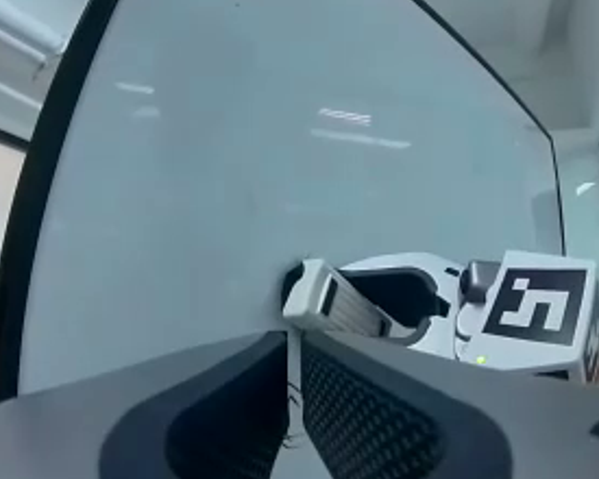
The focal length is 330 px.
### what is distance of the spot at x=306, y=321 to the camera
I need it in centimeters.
25.5

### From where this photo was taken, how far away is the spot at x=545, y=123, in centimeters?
245.4

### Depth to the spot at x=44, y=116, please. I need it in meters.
0.166

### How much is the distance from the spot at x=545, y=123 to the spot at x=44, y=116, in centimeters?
345.0

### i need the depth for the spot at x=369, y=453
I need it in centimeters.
8.6

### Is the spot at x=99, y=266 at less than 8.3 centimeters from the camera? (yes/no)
No.

